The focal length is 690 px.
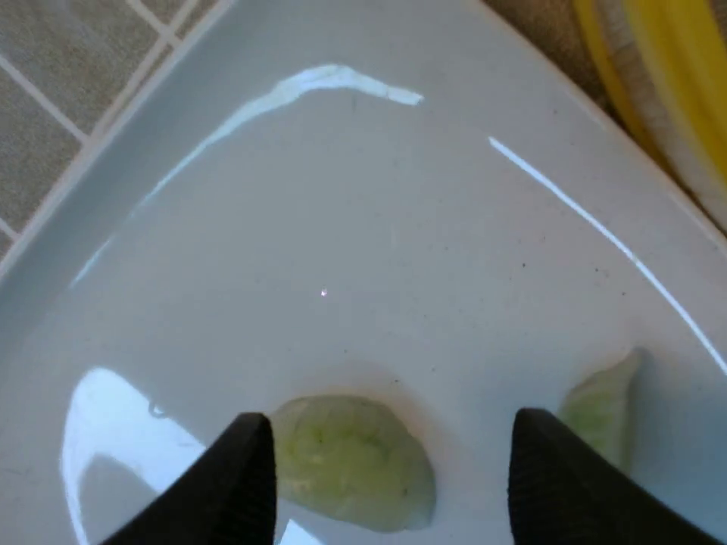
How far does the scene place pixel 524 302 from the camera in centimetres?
18.9

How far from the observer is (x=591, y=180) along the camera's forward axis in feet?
0.569

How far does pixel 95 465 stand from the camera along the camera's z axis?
22.7 centimetres

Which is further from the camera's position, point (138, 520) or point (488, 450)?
point (488, 450)

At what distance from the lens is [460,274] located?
191 millimetres

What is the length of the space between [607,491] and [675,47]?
78 mm

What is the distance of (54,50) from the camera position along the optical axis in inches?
8.04

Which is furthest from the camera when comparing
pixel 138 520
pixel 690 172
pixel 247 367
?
pixel 247 367

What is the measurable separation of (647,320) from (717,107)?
80mm

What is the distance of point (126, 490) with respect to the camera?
227 mm

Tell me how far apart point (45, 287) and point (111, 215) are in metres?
0.032

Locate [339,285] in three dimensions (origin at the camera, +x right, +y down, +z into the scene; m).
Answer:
(-0.007, 0.004, 0.199)

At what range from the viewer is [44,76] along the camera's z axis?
0.206 m

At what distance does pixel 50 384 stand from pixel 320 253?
10.1 centimetres

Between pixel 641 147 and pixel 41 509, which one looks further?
pixel 41 509

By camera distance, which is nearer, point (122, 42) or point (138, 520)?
point (138, 520)

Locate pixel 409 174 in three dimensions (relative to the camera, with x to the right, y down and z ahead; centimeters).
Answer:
(1.2, -2.7, 18.7)

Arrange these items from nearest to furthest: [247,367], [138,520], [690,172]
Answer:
[138,520], [690,172], [247,367]

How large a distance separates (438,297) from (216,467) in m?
0.110

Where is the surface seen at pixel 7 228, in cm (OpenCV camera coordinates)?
(-11.3, -1.4, 21.9)

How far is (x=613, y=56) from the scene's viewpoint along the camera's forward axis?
16.2 centimetres

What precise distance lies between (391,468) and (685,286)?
92 mm

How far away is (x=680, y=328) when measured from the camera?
182mm
